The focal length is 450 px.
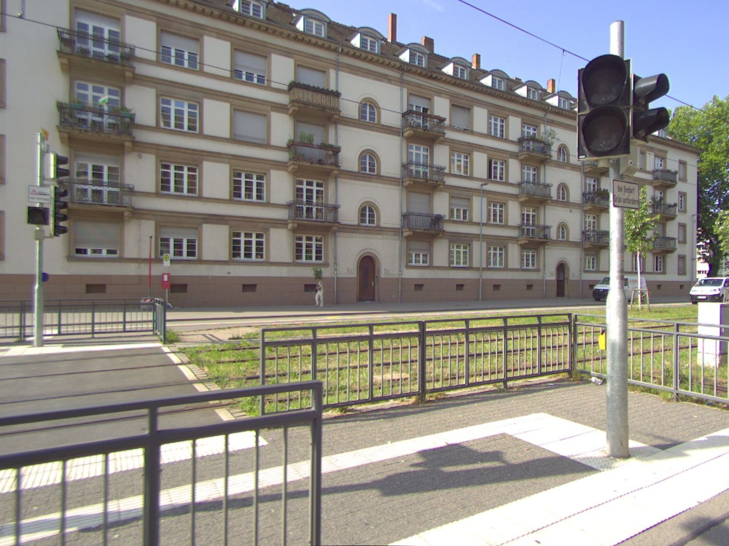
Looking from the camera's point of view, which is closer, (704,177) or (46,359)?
(46,359)

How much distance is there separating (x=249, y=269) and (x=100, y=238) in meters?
7.18

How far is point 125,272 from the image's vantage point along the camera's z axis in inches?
853

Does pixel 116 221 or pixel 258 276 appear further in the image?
pixel 258 276

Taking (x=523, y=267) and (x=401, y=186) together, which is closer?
(x=401, y=186)

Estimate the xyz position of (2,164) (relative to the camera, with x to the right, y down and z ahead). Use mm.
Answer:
(-15588, -4523, 19374)

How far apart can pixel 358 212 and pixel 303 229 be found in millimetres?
3881

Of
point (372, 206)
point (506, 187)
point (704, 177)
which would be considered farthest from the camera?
point (704, 177)

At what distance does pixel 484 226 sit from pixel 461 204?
2543 mm

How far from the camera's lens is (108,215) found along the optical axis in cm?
2137

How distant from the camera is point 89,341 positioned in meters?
9.81

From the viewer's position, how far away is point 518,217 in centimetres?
3516

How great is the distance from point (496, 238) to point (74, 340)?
96.4 feet

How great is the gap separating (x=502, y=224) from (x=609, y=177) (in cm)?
3190

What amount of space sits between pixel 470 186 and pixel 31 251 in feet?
86.5

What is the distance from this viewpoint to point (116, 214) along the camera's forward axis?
845 inches

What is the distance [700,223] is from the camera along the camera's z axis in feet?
176

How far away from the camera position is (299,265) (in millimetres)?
26103

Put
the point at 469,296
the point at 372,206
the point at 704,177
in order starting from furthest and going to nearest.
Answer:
the point at 704,177 > the point at 469,296 > the point at 372,206

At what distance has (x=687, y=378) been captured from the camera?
598 centimetres

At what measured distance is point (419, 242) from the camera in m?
30.6

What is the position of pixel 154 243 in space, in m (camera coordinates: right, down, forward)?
(-10.44, -1.42, 22.33)

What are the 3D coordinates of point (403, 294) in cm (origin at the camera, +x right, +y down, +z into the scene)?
(261, 134, 2971)
